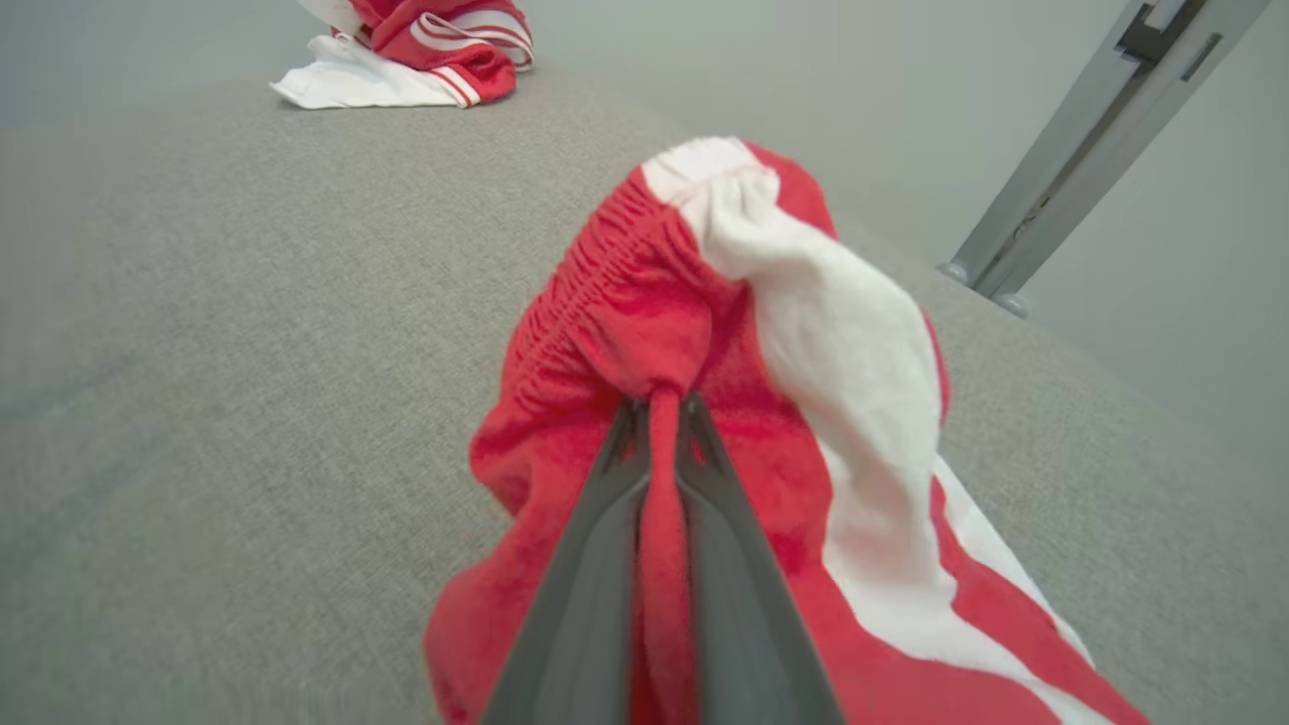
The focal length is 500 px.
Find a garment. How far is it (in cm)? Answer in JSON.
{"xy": [418, 51], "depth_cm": 34.5}
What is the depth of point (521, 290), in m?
0.228
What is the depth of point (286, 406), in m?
0.180
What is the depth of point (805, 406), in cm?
9.4
